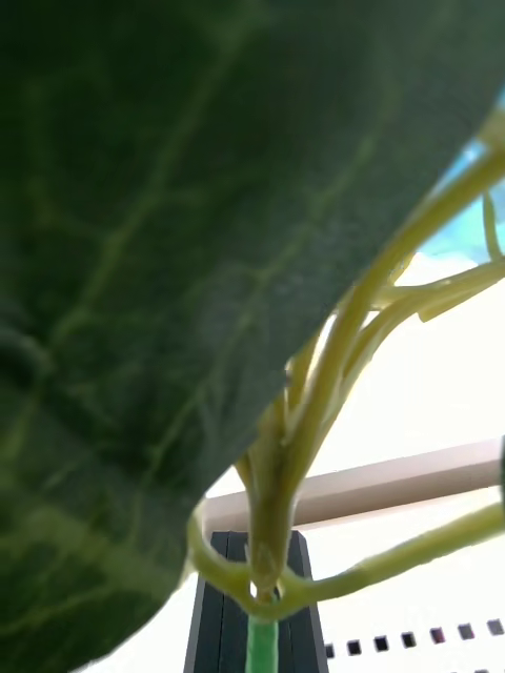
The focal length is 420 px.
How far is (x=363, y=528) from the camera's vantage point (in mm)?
212

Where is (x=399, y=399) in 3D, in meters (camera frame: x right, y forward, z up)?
(0.067, 0.181, -0.027)

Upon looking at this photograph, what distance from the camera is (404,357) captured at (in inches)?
6.40

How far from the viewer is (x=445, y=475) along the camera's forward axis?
0.755 feet

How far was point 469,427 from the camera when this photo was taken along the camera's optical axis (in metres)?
0.20

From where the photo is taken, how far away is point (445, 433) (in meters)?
0.20

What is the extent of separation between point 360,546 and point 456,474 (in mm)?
70

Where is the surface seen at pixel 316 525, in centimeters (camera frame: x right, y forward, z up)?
(3.8, 22.9, -10.4)

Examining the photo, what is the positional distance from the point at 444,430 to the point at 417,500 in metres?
0.07

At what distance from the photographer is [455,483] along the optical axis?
23.7 centimetres

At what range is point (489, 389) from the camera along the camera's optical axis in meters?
0.18

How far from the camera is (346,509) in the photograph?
9.84 inches

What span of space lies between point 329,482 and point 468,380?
0.310 feet
